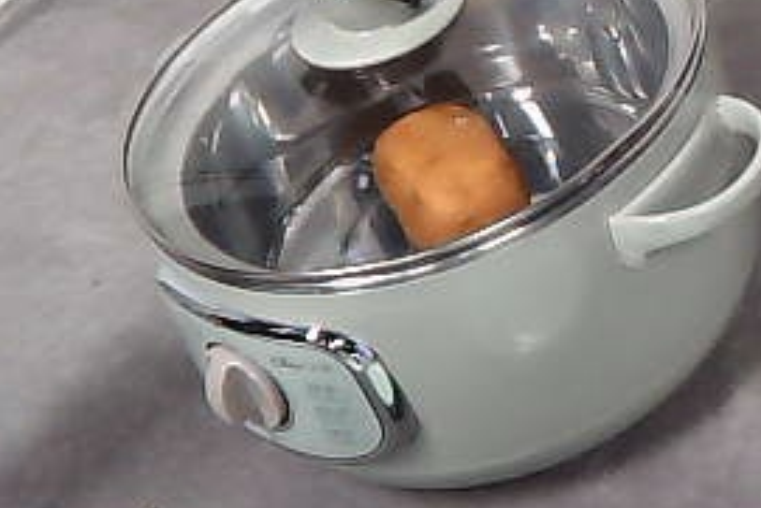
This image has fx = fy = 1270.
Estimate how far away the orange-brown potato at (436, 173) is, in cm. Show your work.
Actual size ≈ 5.4 cm
Edge pixels: (388, 198), (501, 142)
Apparent size = sqrt((501 - 388)^2 + (198 - 142)^2) = 126 px
Distance from the camera = focal length * actual size / apparent size = 1270 * 5.4 / 126 = 54.4 cm
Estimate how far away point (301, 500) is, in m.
0.541
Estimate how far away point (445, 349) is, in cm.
43.9
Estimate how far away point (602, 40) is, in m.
0.549
